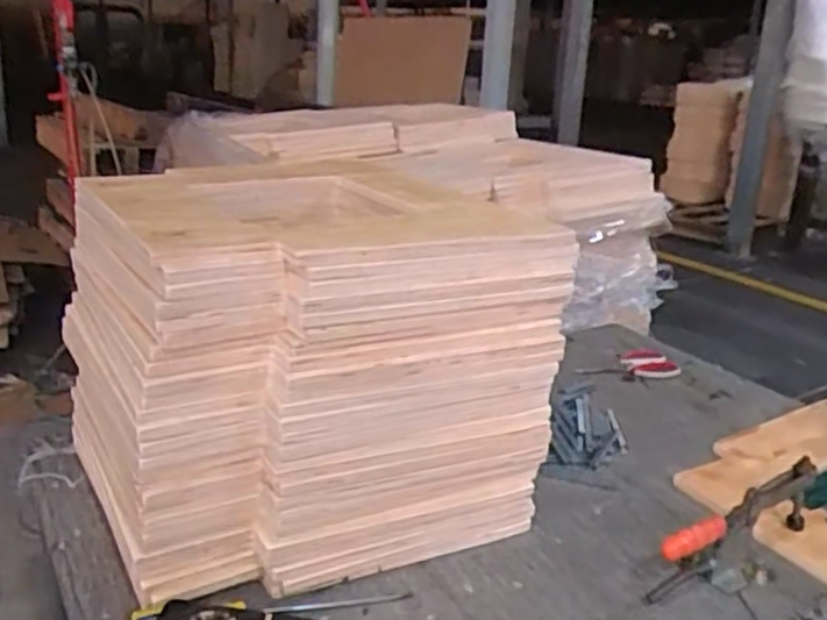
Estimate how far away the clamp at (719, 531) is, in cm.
91.6
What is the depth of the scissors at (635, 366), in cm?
146.0
